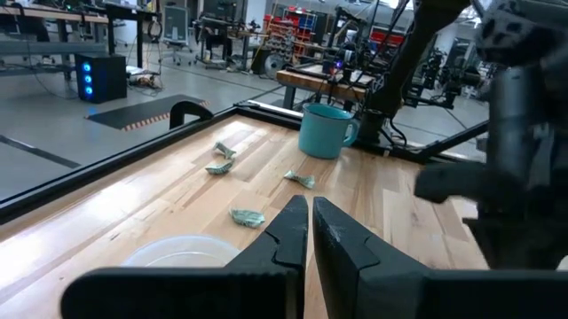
| depth at the spot at pixel (x=380, y=121) | 72.3 centimeters |
| camera range to the spot at pixel (x=378, y=163) | 66.6 centimeters |
| more distant of the spot at pixel (x=428, y=40) / the spot at pixel (x=50, y=248) | the spot at pixel (x=428, y=40) |
| the spot at pixel (x=313, y=110) observed depth | 67.9 centimeters |
| line length the spot at pixel (x=378, y=163) to the spot at pixel (x=555, y=303) | 65.4 centimeters |
| the spot at pixel (x=169, y=85) → the spot at pixel (x=428, y=40) length | 383.6 centimeters |
| depth reading for the spot at pixel (x=555, y=303) | 3.7 centimeters |
